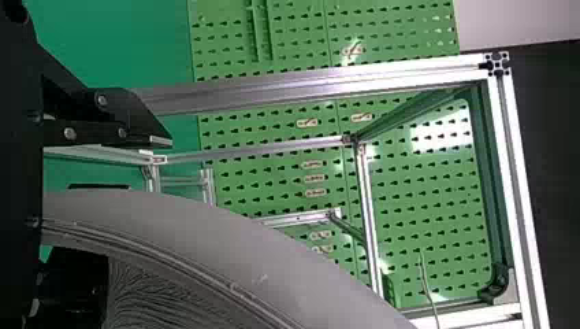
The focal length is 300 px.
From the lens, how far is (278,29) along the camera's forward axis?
1.089 m

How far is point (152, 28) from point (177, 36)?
0.619 feet

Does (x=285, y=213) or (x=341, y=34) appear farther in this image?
(x=341, y=34)

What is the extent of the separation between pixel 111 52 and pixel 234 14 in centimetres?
67.1

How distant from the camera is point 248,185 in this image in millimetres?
1020

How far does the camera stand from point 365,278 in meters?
1.003

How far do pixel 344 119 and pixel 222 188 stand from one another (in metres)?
0.493

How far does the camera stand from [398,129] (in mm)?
1062

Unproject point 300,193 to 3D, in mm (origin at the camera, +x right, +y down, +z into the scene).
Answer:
(38, 95, 1024)

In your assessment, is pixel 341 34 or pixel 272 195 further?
pixel 341 34

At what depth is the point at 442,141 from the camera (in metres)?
1.063

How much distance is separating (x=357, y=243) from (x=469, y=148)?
0.536 m

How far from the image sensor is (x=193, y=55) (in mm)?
1062

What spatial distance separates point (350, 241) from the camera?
1.008 m

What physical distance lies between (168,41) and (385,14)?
0.793 m

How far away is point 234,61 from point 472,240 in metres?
1.059

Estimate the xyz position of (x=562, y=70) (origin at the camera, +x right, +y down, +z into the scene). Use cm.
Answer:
(108.4, -38.0, 116.1)

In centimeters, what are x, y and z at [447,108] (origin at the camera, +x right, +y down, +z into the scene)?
(58.1, -21.0, 107.5)

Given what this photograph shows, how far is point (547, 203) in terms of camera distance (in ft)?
3.617

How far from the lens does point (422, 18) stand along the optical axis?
3.672ft
